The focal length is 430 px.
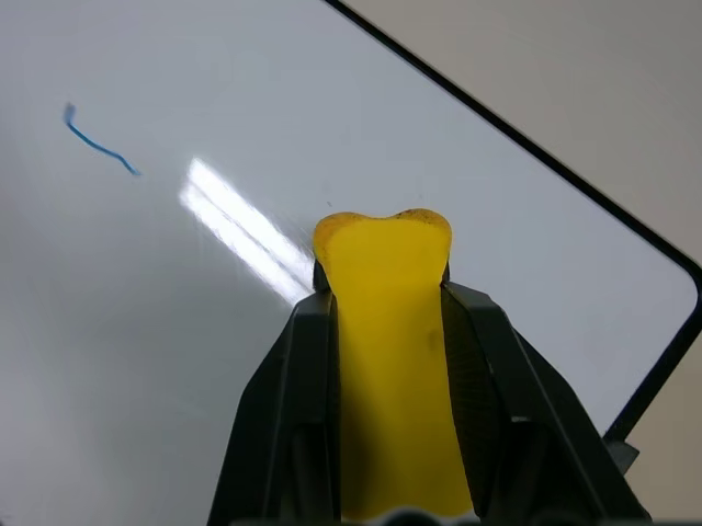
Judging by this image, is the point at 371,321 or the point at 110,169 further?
the point at 110,169

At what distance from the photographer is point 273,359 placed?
7.1cm

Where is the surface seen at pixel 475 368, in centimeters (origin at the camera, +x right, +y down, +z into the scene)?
(2.2, 1.8, 7.3)

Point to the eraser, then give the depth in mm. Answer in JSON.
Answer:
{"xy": [384, 330], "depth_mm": 95}

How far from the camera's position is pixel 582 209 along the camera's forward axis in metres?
0.148

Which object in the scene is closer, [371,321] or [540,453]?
[540,453]

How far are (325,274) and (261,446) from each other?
0.160ft

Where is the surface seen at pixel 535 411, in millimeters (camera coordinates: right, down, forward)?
(27, 22, 62)

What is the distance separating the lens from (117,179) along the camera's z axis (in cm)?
14.5

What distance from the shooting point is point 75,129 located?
0.148m

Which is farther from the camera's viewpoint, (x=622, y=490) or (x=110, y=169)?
(x=110, y=169)

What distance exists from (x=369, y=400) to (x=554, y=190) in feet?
0.346

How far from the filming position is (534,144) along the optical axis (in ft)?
0.504

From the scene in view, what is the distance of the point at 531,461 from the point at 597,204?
4.53 inches

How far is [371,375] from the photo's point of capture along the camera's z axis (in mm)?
92

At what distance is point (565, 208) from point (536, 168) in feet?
0.057

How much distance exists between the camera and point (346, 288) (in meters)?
0.097

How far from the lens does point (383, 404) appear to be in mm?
89
